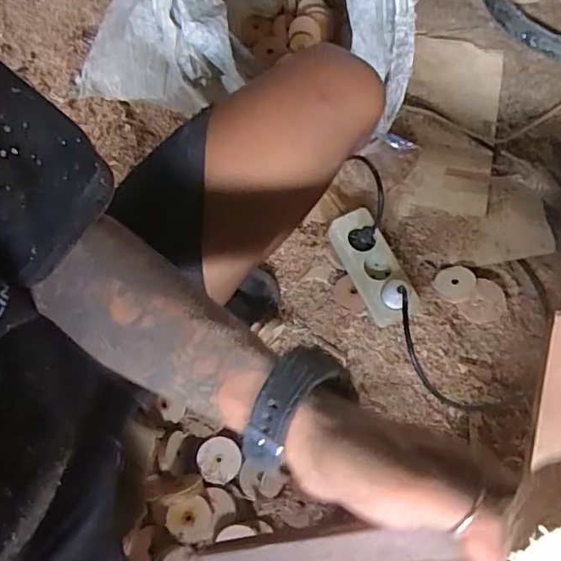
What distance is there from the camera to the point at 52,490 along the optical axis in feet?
1.14

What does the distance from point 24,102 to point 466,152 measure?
0.69 meters

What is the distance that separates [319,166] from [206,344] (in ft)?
0.74

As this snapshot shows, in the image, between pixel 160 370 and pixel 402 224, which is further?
pixel 402 224

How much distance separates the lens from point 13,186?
0.29 meters

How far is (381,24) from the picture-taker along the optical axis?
2.339ft

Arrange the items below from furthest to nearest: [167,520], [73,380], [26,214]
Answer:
[167,520], [73,380], [26,214]

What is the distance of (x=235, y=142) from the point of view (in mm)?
455

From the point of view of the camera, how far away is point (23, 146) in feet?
0.99

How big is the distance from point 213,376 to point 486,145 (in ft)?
2.30

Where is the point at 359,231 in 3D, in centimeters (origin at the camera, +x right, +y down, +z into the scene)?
(10.6, -6.5, 71.9)

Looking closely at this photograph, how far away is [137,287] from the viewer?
32.0cm

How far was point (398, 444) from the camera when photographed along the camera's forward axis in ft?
0.78

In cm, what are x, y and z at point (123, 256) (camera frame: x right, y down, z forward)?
(-9.7, -1.5, 33.0)

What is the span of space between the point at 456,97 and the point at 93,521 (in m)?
0.82

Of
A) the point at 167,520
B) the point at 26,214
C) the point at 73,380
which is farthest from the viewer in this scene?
the point at 167,520

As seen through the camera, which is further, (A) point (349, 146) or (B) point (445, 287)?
(B) point (445, 287)

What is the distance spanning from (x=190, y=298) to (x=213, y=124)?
0.658 ft

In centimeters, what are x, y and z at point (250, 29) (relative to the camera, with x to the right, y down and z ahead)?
(-5.3, -43.8, 94.9)

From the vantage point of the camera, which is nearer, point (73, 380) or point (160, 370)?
point (160, 370)

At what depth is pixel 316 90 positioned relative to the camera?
444mm

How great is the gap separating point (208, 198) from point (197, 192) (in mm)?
11

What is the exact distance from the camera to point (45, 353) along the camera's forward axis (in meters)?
0.40
